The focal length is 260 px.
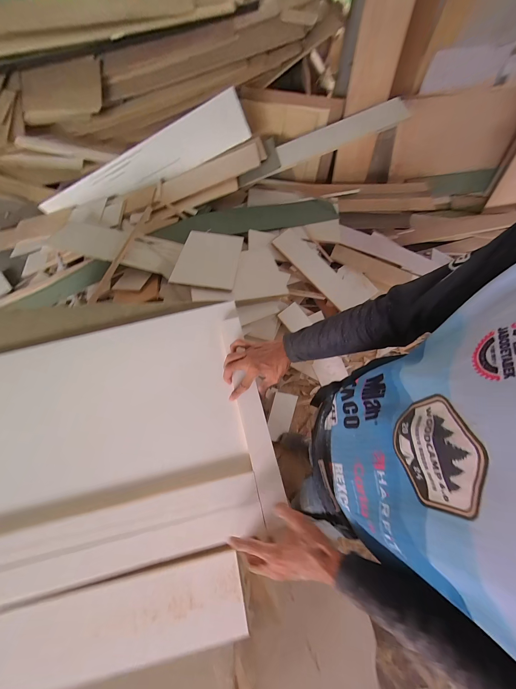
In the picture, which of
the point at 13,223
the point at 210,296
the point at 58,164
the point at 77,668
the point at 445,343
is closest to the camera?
the point at 445,343

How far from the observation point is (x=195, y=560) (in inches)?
18.33

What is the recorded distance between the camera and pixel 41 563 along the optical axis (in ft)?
1.512

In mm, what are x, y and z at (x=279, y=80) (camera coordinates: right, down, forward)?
(117, -1446, 1417)

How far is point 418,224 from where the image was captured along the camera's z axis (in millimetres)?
1518

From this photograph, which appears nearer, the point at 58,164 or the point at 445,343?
the point at 445,343

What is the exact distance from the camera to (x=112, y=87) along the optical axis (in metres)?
1.592

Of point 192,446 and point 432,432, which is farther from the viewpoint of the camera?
point 192,446

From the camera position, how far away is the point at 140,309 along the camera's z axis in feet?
2.298

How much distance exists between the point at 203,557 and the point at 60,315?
0.655m

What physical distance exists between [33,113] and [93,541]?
2.132 metres

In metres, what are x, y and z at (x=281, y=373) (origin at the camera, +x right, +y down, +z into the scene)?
(0.050, 0.061, 0.541)

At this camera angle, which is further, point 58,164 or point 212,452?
point 58,164

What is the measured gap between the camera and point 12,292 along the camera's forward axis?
1.636m

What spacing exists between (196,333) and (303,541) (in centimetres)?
47.8

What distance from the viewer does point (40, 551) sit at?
1.525 ft

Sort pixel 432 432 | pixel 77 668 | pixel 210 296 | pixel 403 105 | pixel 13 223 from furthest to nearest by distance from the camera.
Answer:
pixel 13 223
pixel 403 105
pixel 210 296
pixel 77 668
pixel 432 432

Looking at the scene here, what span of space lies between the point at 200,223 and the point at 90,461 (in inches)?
49.34

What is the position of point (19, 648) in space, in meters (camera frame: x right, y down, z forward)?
(-0.393, 0.501, 0.426)

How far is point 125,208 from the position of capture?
1460 mm

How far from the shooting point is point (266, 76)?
1.422 meters

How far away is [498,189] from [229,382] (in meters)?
1.932

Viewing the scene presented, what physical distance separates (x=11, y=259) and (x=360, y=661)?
8.585 feet
